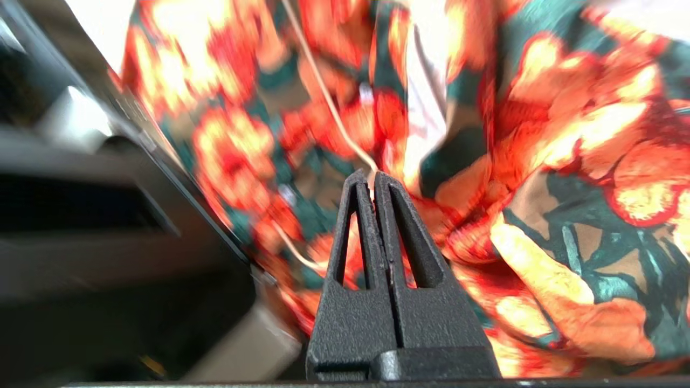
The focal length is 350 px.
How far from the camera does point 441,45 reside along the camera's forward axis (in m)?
0.19

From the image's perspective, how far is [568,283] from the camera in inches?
6.18

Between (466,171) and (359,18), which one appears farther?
(359,18)

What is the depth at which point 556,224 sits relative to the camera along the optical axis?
0.555ft

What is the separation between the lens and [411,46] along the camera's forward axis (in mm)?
228

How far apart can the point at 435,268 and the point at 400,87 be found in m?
0.18

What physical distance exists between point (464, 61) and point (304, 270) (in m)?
0.22

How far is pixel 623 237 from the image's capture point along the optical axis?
0.16 meters

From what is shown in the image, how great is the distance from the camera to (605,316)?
0.15 meters

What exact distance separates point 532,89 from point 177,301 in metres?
0.28

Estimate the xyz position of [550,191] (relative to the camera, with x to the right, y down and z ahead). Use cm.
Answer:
(10.4, -0.2, 17.4)

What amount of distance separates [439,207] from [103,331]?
0.22 m

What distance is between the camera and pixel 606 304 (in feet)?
0.50

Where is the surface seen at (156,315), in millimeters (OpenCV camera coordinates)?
(-139, 88, 255)

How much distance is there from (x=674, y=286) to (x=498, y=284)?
3.29 inches

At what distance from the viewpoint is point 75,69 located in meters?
0.42

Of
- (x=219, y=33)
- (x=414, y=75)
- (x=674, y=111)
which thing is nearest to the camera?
(x=674, y=111)

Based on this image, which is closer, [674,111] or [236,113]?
[674,111]

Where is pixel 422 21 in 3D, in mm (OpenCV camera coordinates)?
(51, -114, 226)

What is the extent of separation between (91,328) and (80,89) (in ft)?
1.08

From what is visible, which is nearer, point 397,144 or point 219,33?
point 397,144

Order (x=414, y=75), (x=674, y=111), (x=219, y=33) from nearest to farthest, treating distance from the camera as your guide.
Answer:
(x=674, y=111)
(x=414, y=75)
(x=219, y=33)

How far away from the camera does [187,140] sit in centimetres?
36.2
